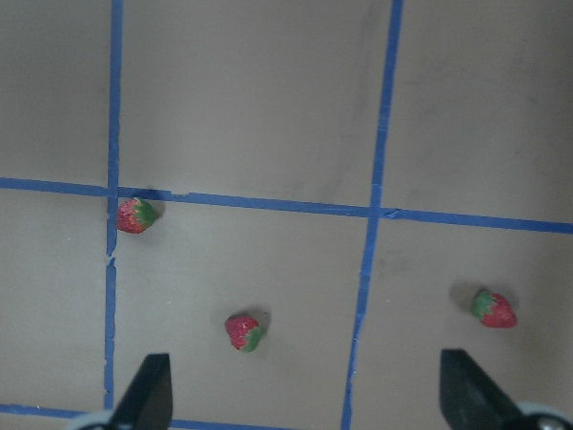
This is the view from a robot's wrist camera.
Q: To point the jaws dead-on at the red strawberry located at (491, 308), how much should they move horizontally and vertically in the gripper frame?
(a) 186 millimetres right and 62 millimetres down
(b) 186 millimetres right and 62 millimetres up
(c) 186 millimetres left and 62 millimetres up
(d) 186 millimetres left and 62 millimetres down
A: (a)
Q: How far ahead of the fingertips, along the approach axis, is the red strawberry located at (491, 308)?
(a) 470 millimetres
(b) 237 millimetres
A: (b)
